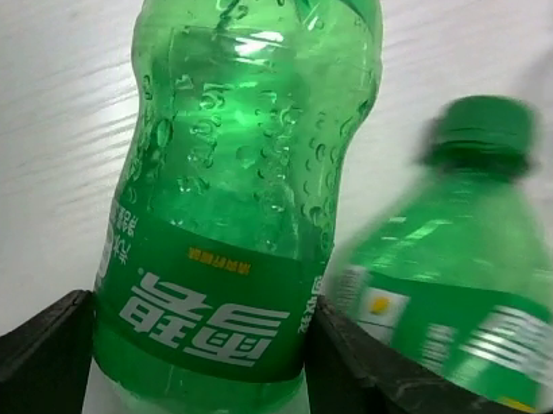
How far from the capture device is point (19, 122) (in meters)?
0.17

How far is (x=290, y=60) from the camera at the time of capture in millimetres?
114

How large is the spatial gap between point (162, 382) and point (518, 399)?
0.289 ft

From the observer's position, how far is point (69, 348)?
118 mm

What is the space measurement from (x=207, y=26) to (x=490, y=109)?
3.84 inches

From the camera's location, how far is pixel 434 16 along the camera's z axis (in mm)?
194

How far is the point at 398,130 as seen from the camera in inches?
7.57

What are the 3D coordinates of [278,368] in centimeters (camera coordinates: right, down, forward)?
(0.0, 3.8, 12.1)

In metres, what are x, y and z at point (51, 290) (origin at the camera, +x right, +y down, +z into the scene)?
(-0.078, 0.029, 0.175)

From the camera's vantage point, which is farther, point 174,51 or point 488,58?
point 488,58

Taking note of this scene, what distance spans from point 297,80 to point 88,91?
93 millimetres

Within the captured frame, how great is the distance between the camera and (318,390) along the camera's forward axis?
12.4 cm

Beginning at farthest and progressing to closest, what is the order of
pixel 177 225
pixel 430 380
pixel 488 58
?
pixel 488 58
pixel 177 225
pixel 430 380

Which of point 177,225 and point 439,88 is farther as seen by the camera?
point 439,88

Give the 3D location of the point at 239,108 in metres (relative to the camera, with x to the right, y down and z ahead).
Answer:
(-0.008, -0.021, 0.114)

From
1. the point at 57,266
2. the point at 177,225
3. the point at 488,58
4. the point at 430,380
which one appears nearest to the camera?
the point at 430,380

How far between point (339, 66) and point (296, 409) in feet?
0.41

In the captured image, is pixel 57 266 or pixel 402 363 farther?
pixel 57 266

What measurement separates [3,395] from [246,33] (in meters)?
0.08

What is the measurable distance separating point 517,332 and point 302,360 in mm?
54

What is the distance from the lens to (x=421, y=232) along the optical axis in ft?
0.52

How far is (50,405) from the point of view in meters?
0.10

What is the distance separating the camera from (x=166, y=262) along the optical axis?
113 mm
